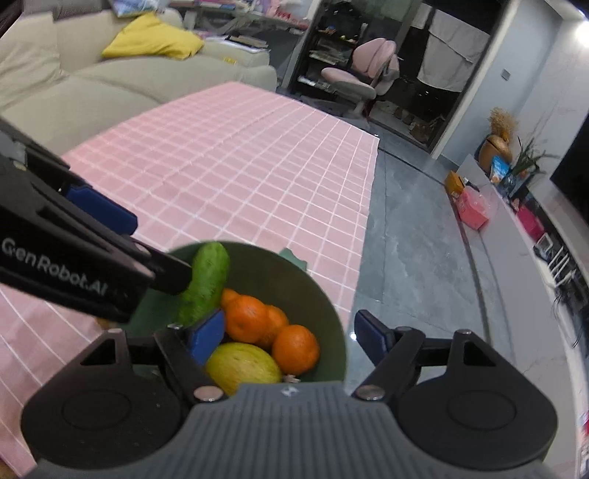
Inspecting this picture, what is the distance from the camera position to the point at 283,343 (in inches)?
9.10

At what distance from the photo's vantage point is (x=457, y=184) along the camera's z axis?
182.9 centimetres

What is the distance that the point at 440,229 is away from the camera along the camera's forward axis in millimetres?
1451

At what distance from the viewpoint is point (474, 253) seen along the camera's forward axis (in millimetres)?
1407

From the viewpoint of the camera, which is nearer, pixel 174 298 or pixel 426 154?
pixel 174 298

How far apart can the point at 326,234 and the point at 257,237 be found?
0.378 feet

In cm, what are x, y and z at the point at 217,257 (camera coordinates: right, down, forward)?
(-6.4, 0.7, 23.1)

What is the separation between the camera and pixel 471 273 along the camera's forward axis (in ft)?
4.108

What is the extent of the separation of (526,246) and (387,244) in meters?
0.880

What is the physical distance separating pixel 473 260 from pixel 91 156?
5.694 feet

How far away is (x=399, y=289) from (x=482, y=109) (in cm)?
227.6

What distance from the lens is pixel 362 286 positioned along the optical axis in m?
0.971

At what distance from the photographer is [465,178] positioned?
1.899 metres

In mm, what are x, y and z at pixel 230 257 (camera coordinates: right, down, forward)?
(-59, 8, 263)

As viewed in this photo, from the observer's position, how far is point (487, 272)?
1.317 metres

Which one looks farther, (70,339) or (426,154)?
(426,154)

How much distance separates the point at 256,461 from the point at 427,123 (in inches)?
150.43

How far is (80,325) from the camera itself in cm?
21.8

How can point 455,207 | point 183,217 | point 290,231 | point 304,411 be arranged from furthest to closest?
point 455,207
point 290,231
point 183,217
point 304,411

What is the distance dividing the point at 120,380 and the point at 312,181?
514 mm

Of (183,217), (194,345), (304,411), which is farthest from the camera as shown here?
(183,217)

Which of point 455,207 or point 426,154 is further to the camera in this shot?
point 426,154

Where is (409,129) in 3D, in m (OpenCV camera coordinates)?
(1.491, -1.512, 3.035)
